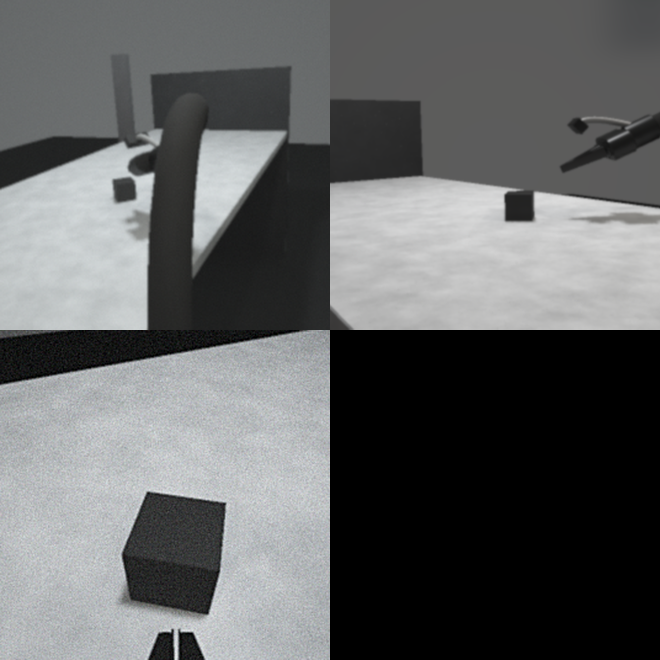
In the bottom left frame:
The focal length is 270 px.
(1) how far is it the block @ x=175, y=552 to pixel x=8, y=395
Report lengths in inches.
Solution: 17.8 inches
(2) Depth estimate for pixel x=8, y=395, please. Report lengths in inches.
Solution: 18.6 inches
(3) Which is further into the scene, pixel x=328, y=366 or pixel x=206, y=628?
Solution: Pixel x=328, y=366
